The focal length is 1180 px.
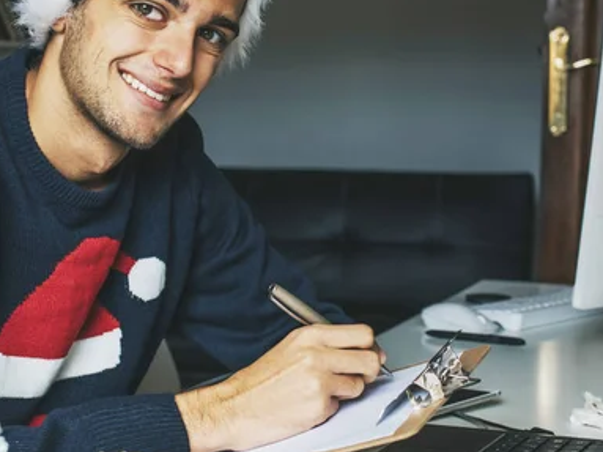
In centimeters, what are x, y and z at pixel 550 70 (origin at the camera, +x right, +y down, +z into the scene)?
(60, -38, 282)

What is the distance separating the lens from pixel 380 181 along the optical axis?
12.8 ft

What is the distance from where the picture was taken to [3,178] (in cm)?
125

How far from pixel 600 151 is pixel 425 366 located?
41cm

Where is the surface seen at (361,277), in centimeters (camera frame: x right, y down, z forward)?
(18, 16, 359)

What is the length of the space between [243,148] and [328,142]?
348mm

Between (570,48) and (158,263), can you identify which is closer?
(158,263)

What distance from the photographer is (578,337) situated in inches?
73.8

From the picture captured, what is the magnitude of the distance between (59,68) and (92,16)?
0.08m

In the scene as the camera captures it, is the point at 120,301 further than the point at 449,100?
No

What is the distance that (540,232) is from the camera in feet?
9.73

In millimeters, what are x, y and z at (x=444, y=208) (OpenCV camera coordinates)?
(465, -56, 3818)

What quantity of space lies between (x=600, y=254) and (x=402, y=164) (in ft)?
9.39

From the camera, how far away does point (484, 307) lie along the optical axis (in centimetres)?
196

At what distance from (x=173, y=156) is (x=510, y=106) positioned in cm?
276

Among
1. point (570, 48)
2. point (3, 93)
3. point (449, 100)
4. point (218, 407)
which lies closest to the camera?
point (218, 407)

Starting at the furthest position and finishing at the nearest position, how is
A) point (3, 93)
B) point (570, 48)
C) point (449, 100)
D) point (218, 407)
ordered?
point (449, 100) → point (570, 48) → point (3, 93) → point (218, 407)

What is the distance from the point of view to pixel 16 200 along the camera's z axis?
126 cm

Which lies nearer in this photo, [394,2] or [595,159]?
[595,159]

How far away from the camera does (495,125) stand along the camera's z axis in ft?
13.7

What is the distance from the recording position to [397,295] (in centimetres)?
341

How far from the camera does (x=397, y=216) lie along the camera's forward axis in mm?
3864

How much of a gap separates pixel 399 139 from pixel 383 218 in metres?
0.51
